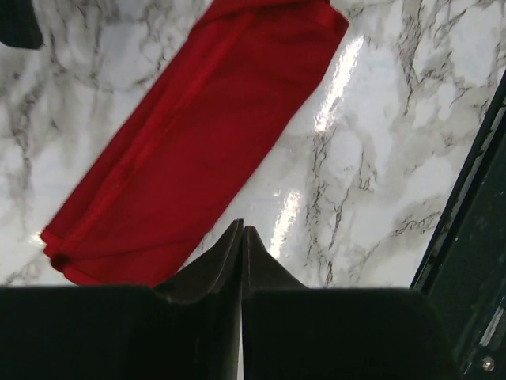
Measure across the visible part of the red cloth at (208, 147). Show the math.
Physical size ≈ 8.4 cm
Opposite edges: (144, 99), (248, 177)
Size in the image = sqrt((248 - 144)^2 + (177 - 99)^2) = 130 px
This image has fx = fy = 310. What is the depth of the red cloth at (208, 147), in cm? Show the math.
Distance from the camera = focal length * physical size / size in the image = 310 * 8.4 / 130 = 20.0 cm
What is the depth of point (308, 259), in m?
0.235
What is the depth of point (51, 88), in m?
0.200
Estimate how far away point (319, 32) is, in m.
0.194
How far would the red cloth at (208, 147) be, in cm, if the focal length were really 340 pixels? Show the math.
Distance from the camera = focal length * physical size / size in the image = 340 * 8.4 / 130 = 22.0 cm
